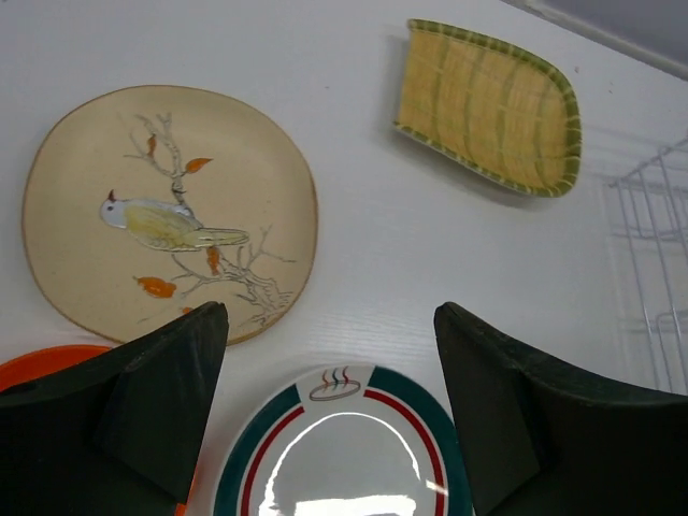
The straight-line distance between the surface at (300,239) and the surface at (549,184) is 0.264 meters.
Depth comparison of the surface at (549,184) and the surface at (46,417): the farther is the surface at (549,184).
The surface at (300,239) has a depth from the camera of 0.333 meters.
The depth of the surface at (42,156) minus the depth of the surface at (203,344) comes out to 0.152 meters.
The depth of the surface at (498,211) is 0.426 meters.
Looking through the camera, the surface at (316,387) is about 0.311 meters away.
